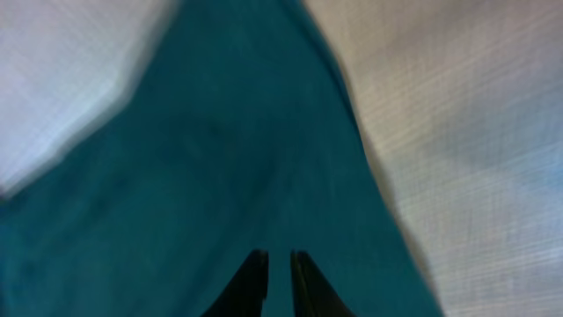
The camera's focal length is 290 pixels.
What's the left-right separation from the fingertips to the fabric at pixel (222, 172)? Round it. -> 4cm left.
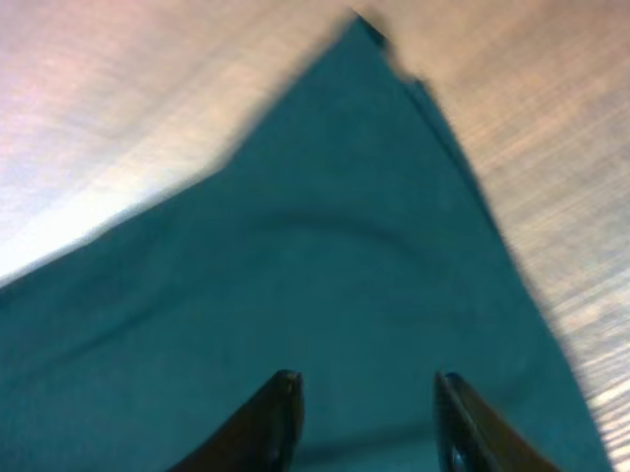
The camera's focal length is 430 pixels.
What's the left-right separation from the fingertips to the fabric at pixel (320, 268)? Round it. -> 3cm left.
